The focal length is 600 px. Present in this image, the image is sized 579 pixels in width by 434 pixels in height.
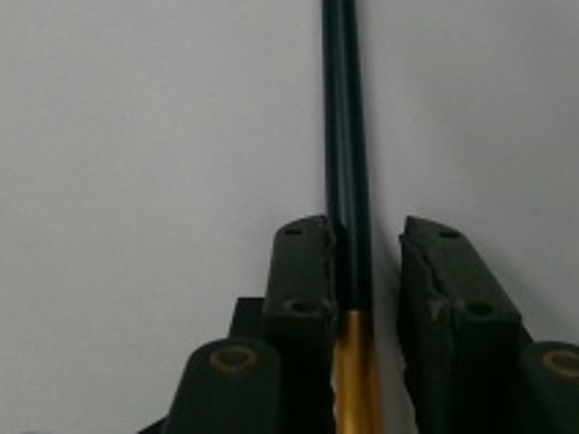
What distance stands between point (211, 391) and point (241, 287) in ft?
0.174

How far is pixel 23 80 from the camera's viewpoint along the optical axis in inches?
4.94

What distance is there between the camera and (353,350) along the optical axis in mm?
92

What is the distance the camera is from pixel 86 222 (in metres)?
0.119

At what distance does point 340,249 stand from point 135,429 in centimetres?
5.3

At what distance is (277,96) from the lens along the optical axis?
0.390ft

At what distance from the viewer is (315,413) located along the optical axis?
71mm

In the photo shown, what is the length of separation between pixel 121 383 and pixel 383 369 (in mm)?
51

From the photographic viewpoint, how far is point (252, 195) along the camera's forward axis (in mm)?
116

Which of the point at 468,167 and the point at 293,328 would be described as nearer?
the point at 293,328

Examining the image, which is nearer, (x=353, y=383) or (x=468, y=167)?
(x=353, y=383)

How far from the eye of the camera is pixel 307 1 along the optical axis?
12.2 centimetres

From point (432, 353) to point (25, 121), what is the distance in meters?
0.095

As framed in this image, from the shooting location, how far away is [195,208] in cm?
11.7

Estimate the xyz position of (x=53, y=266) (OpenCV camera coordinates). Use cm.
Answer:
(-4.7, 1.0, 11.8)

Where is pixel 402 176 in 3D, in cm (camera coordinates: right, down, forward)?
(2.2, -0.8, 11.4)

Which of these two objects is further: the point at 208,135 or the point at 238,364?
the point at 208,135

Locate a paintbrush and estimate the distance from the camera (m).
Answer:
[348, 99], 0.115 m
